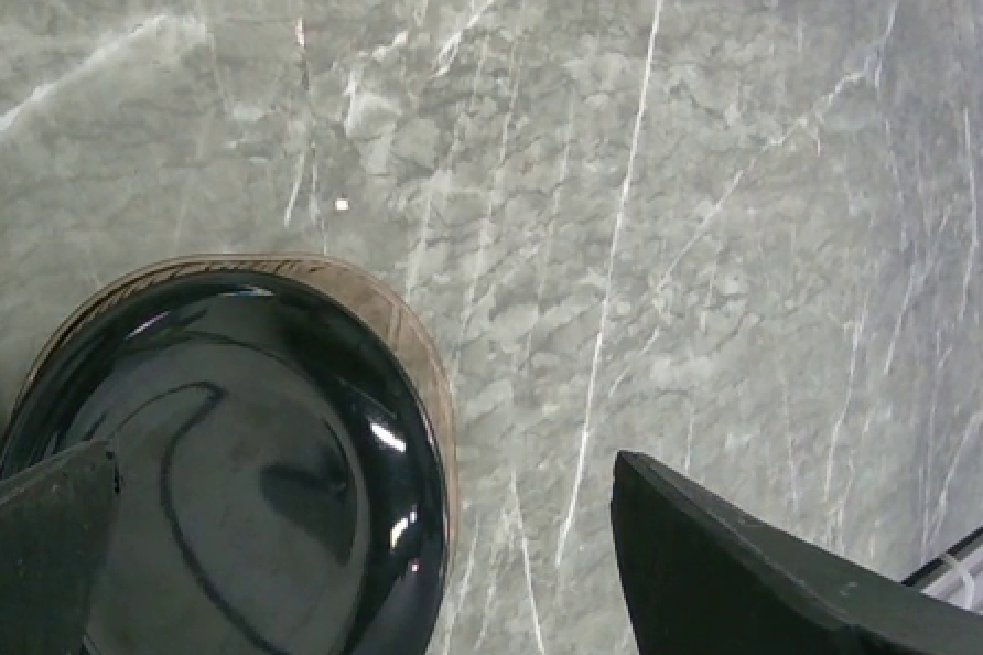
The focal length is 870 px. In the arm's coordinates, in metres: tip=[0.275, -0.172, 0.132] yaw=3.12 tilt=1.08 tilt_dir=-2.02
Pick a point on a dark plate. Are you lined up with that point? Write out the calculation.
Dark plate: pixel (269, 592)
Going straight down, the gripper lands at: (130, 442)
Error right in the image ~ 0.046 m
Error up in the image ~ -0.047 m
Image right, in the arm's axes = (cos(yaw), sin(yaw)) = (cos(3.12), sin(3.12)) = (-1.000, 0.022)
Image up, in the arm's axes = (-sin(yaw), cos(yaw)) = (-0.022, -1.000)
Move = error right * image right + error up * image up = 0.046 * (-1.000, 0.022) + (-0.047) * (-0.022, -1.000) = (-0.045, 0.048) m
Goal = tip + move = (0.275, -0.172) + (-0.045, 0.048) = (0.230, -0.124) m
Distance to move = sqrt((-0.045)**2 + 0.048**2) = 0.066 m
Lined up (within 0.02 m)? 0.066 >= 0.02, so no
